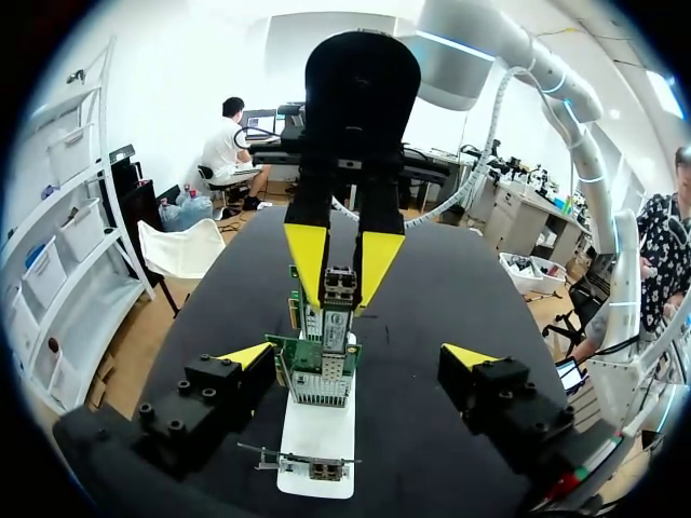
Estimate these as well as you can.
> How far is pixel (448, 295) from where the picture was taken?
41.4 cm
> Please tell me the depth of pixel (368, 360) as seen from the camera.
29.2 cm
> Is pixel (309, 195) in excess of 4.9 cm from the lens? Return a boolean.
True
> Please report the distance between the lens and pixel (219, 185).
178.0 cm
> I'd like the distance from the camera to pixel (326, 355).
13.2 cm
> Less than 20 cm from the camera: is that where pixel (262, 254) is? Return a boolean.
False
